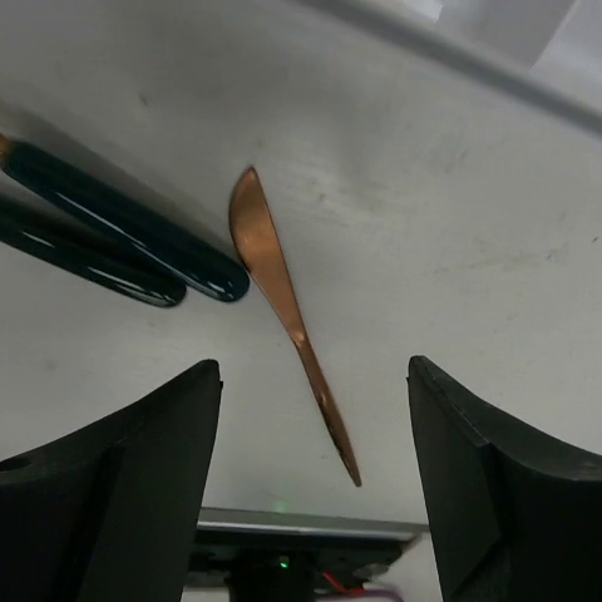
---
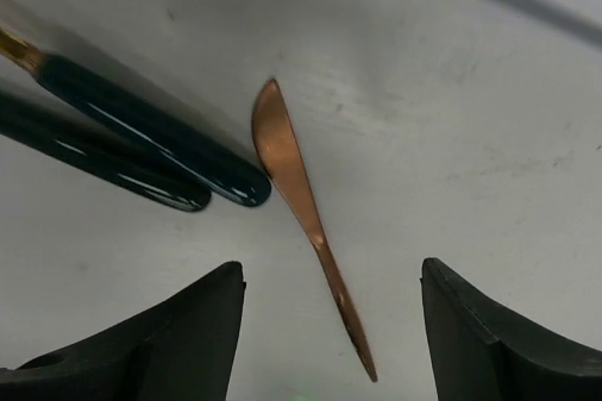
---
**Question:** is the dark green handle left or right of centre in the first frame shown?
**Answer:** Left.

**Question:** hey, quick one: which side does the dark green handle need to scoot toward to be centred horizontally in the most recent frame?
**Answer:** Right.

